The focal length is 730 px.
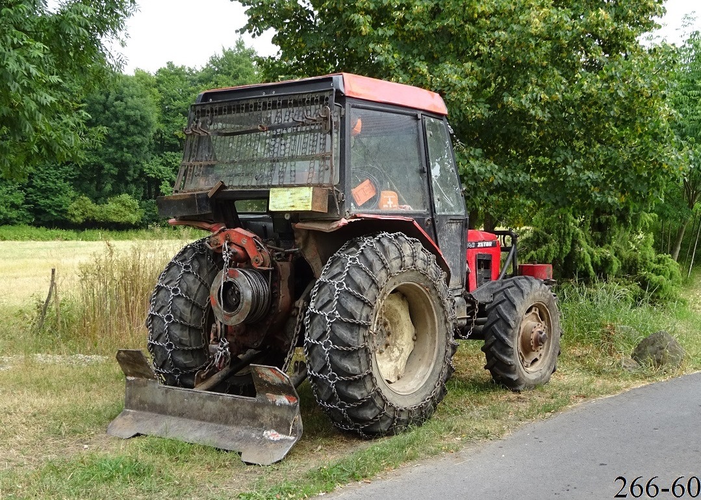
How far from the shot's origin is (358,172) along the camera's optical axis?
218 inches

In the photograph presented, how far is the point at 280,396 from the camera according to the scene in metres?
4.90

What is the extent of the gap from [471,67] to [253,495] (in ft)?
21.2

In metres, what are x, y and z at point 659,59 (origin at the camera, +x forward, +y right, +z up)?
(9.88, 4.16, 2.56)

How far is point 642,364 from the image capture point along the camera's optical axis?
765cm

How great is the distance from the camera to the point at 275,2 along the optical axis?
9812 millimetres

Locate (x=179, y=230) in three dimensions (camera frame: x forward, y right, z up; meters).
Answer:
(10.57, -2.46, 0.28)

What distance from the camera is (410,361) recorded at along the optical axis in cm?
584

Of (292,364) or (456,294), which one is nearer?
(456,294)

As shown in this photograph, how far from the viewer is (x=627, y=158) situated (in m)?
9.70

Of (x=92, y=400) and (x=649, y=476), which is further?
(x=92, y=400)

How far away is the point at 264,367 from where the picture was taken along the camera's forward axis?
4.86 meters

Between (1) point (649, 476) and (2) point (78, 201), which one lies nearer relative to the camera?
(1) point (649, 476)

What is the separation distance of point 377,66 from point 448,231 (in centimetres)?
354

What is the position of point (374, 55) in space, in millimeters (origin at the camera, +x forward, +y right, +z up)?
(9344, 306, 2475)

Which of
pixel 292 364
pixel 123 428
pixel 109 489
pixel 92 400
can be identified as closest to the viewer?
pixel 109 489

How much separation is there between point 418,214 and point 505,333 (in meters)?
1.44

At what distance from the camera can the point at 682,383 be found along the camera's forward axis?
708cm

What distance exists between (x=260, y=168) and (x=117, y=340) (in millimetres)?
4092

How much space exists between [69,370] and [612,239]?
323 inches

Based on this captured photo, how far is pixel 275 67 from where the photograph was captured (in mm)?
10742

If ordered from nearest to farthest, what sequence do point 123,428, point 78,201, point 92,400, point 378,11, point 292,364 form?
point 123,428, point 92,400, point 292,364, point 378,11, point 78,201

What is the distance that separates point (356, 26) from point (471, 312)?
13.3 feet
